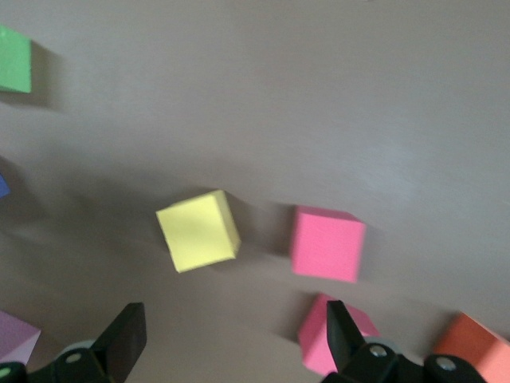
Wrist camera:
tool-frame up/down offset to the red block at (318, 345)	Down by 10.8 centimeters
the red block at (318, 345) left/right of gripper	Right
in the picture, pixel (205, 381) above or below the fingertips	Below
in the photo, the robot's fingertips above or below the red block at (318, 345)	Above
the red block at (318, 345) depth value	30.4 centimeters
